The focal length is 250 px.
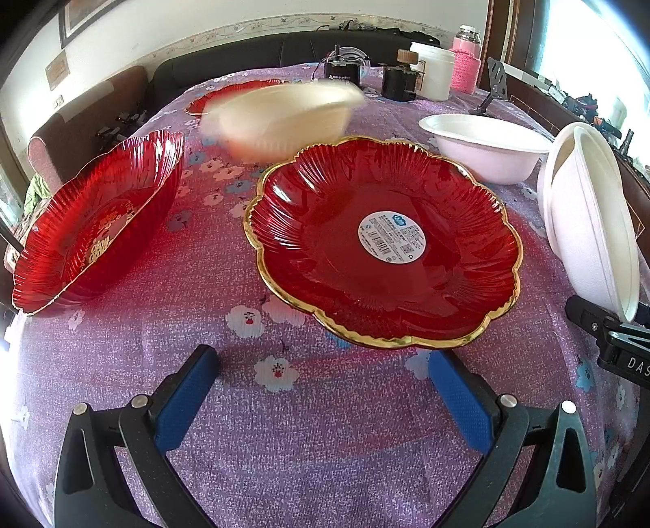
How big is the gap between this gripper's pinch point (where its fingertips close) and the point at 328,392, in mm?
34

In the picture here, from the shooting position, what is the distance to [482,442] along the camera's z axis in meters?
0.053

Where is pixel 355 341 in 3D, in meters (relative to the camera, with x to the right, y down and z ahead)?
(0.011, 0.024, 0.086)

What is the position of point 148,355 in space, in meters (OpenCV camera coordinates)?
(-0.096, 0.045, 0.106)

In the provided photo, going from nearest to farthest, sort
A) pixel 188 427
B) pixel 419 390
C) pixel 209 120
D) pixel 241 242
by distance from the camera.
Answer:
pixel 188 427 < pixel 419 390 < pixel 241 242 < pixel 209 120

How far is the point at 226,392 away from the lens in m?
0.100

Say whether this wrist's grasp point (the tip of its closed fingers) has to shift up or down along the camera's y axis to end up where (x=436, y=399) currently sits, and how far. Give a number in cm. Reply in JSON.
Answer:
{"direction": "down", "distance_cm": 2.3}

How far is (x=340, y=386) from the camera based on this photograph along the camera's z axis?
103mm

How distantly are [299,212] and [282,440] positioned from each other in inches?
4.96

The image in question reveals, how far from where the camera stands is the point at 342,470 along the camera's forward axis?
3.20 inches

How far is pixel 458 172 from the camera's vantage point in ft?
0.503

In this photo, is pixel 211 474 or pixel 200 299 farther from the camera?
pixel 200 299

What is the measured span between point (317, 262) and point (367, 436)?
0.300 feet

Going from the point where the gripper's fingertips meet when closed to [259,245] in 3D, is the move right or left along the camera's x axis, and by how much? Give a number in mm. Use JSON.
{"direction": "left", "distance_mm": 30}

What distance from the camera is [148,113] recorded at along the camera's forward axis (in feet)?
3.284

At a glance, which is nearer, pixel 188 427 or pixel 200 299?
pixel 188 427

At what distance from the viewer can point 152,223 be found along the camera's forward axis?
13.1 centimetres

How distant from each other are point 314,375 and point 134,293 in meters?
0.125

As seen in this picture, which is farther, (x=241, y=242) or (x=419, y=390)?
(x=241, y=242)

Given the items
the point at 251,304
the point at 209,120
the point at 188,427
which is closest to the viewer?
the point at 188,427

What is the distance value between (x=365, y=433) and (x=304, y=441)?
2.6 cm

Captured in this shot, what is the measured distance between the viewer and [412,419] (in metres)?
0.093

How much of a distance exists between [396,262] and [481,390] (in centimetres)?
8.7

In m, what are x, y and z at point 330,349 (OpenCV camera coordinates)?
(0.003, 0.035, 0.113)

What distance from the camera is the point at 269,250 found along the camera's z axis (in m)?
0.117

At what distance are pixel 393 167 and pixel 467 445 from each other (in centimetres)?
18.6

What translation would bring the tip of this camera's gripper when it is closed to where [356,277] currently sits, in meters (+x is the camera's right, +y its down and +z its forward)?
(0.017, -0.033, 0.003)
